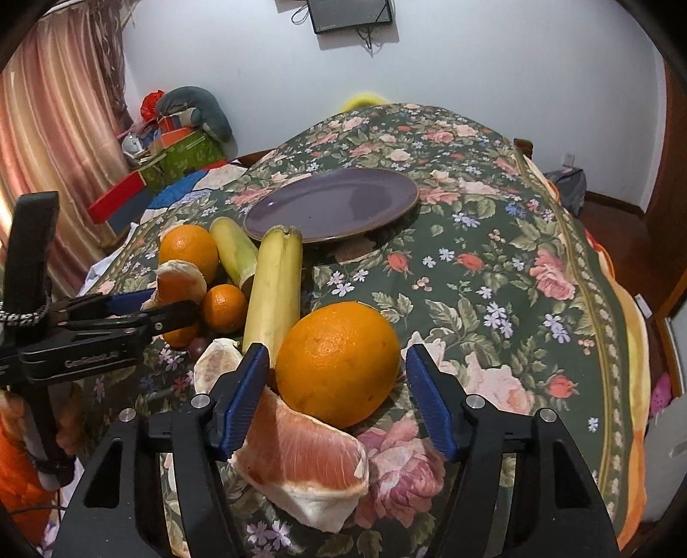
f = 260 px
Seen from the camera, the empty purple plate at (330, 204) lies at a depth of 11.7 inches.
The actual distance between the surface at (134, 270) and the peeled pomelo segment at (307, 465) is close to 11.9 inches.
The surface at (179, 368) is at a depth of 6.4 inches.
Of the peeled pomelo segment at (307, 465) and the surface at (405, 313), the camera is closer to the peeled pomelo segment at (307, 465).
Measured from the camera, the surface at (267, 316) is 5.9 inches away.
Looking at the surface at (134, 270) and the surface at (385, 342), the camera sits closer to the surface at (385, 342).
